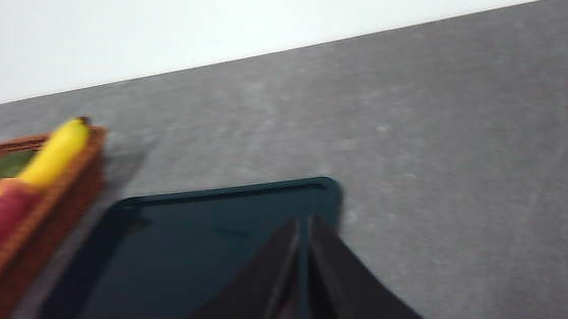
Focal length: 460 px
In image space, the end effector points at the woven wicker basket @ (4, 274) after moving down.
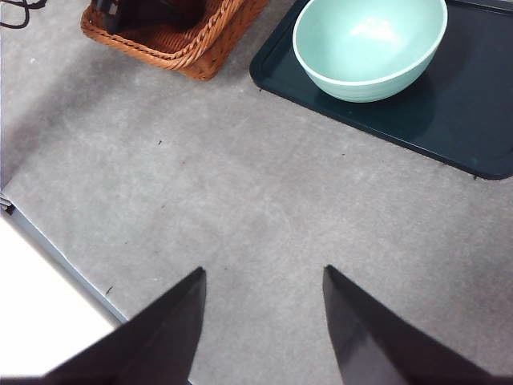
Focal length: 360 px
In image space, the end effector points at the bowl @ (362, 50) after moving up.
